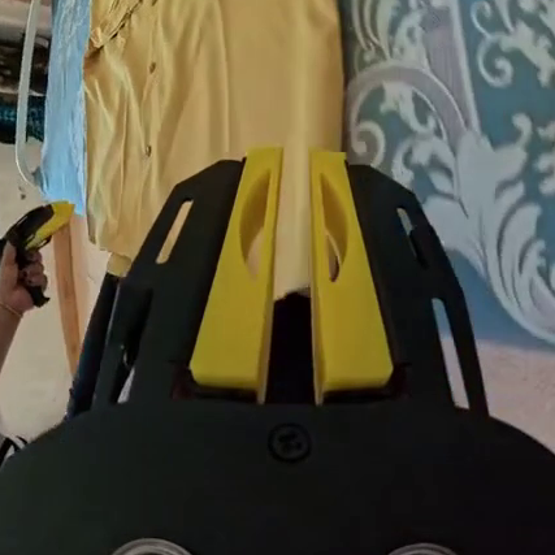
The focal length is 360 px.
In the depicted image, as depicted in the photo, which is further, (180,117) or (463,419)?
(180,117)

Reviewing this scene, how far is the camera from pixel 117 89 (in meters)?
0.508

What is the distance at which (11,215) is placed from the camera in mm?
2765

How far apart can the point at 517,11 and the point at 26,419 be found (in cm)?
445.1

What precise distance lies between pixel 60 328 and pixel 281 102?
3.859 meters

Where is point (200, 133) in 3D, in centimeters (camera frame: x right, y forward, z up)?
(-8.0, 34.4, 14.3)

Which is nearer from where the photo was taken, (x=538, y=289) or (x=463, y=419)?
(x=463, y=419)

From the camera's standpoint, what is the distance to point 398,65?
0.187 m

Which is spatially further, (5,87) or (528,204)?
(5,87)

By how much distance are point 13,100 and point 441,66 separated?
9.163ft

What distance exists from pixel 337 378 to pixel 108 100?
64.1 centimetres

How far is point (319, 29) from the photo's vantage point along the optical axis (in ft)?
0.671

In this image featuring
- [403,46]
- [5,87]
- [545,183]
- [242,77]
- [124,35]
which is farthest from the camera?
[5,87]

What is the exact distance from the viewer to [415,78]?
18.2 cm

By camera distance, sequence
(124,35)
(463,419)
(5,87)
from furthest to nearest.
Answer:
(5,87) > (124,35) > (463,419)

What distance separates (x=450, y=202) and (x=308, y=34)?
150 millimetres

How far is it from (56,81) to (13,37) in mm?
1724

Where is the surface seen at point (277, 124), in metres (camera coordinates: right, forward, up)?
(-0.001, 0.267, 0.119)

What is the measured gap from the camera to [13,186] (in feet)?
8.839

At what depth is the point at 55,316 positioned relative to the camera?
130.38 inches

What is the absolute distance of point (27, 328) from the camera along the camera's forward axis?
3.125 m

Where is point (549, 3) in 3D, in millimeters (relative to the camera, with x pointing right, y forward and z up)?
(141, 114, 127)

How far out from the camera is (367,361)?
0.227ft
